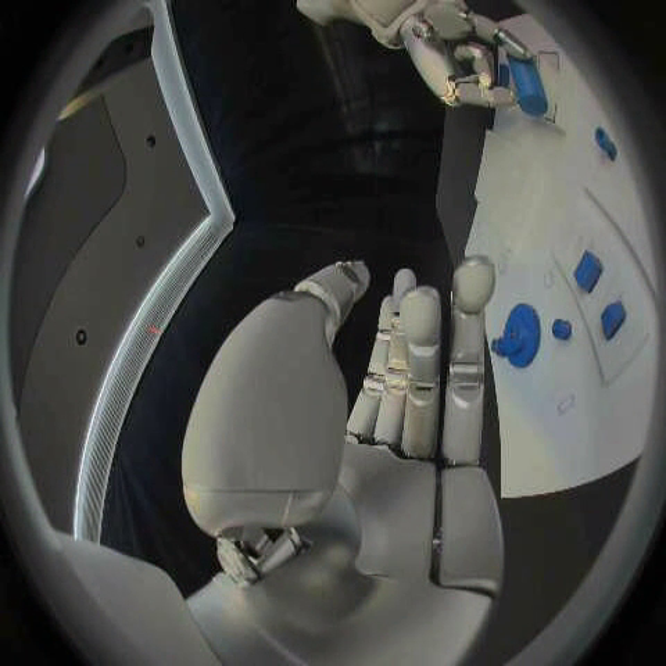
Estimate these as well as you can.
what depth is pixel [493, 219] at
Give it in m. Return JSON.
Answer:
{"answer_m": 0.205}
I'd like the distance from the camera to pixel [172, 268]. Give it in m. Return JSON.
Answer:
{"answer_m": 1.093}
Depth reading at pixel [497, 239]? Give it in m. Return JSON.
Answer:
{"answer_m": 0.206}
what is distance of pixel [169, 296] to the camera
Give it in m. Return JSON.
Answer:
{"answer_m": 1.089}
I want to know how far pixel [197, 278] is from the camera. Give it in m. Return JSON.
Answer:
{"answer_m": 1.250}
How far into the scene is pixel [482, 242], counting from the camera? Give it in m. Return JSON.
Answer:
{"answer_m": 0.261}
